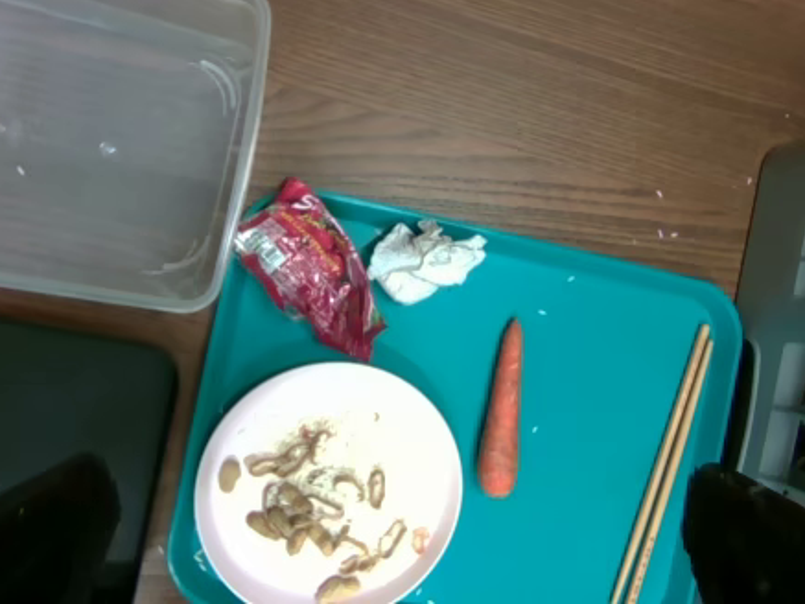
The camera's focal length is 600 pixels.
the red wrapper distance (gripper tips): 32 cm
the plate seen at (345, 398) distance (gripper tips): 34 cm
